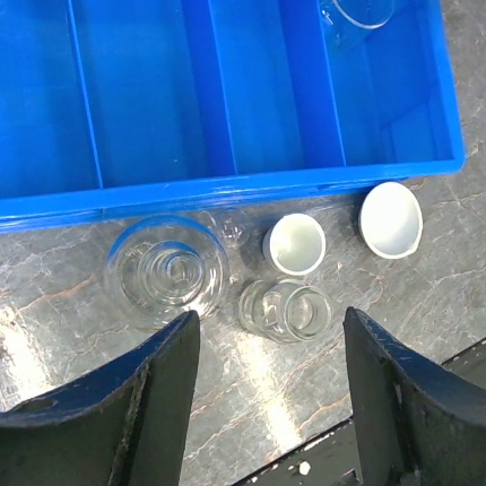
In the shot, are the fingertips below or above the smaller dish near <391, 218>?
below
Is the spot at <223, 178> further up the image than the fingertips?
yes
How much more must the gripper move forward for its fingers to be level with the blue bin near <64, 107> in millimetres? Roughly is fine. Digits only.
194
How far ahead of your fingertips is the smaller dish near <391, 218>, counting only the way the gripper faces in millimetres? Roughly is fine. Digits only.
193
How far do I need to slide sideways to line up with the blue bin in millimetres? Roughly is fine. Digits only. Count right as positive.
-143
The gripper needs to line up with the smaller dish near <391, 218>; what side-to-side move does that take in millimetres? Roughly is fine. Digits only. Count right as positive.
102
